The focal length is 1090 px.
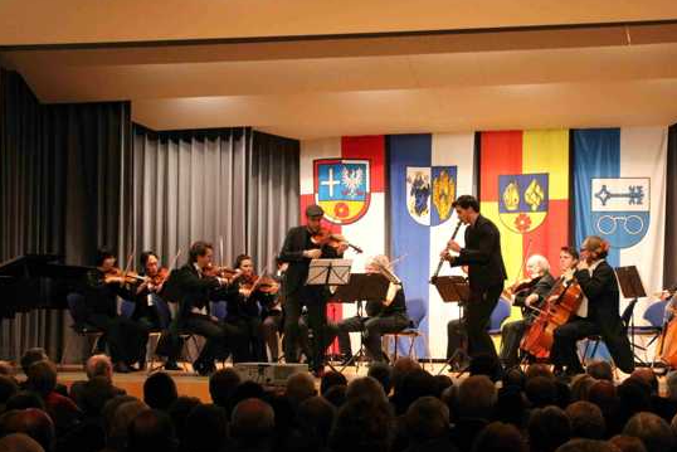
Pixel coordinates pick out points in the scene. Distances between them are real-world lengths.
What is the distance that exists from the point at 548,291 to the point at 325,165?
153 inches

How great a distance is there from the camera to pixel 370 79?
10.8 m

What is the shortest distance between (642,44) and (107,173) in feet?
18.8

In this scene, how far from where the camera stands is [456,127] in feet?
42.2

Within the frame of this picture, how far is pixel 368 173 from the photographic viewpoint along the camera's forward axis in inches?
531

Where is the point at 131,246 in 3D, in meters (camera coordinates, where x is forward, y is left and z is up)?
(12.53, 2.35, -0.23)

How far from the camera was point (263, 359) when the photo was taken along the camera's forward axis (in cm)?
1068

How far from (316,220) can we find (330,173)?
4.16m

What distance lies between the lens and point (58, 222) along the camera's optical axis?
11.9m

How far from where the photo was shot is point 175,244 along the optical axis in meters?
13.3

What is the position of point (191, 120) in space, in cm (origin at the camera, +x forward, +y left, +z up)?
(1270, 169, 122)

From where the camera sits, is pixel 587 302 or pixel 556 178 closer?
pixel 587 302

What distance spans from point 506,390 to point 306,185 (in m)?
9.12

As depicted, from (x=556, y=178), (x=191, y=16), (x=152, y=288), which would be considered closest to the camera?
(x=191, y=16)

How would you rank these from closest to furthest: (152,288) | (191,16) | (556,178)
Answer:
1. (191,16)
2. (152,288)
3. (556,178)

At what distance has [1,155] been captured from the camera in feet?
35.4

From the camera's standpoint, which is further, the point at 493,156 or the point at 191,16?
the point at 493,156

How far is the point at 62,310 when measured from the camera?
1106 centimetres

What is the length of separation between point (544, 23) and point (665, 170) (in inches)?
162

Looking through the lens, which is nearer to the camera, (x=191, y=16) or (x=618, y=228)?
(x=191, y=16)

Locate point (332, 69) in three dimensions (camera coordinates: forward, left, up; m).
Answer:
(10.71, 0.05, 1.53)

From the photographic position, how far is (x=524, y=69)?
10.4 m

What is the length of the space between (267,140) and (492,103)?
3.14 metres
